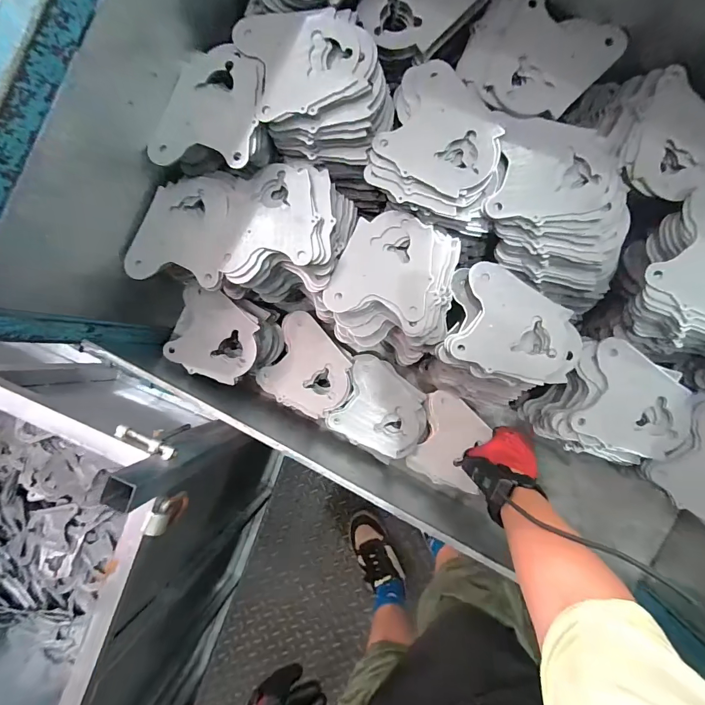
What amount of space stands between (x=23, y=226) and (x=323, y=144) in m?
0.354

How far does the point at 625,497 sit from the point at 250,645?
1136mm

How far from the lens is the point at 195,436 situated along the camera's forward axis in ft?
2.153

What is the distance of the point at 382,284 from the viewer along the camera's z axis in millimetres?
500

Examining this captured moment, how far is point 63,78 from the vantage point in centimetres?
38.6

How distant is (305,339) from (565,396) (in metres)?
0.395

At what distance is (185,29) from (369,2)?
0.251 m

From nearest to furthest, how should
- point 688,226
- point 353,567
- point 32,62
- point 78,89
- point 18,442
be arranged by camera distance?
1. point 32,62
2. point 78,89
3. point 688,226
4. point 353,567
5. point 18,442

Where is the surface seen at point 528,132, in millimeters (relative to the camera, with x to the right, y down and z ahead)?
(219, -275, 479)

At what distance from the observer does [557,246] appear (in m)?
0.473

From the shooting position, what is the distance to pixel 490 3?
512 mm

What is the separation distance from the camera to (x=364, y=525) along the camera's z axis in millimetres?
999

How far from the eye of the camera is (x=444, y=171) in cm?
47.1

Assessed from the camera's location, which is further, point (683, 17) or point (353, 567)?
point (353, 567)

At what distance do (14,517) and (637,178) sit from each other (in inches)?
71.18

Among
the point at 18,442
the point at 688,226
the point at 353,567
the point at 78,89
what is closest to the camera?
the point at 78,89

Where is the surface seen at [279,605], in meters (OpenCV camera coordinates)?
(-0.216, 0.752, 1.142)

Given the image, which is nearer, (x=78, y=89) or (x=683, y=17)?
(x=78, y=89)

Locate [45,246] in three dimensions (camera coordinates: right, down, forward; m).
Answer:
(-0.365, -0.126, 0.457)

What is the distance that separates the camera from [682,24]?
1.646 ft

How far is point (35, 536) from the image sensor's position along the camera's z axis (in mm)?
1222

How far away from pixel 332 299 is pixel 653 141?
0.449m

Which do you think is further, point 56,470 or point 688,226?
point 56,470
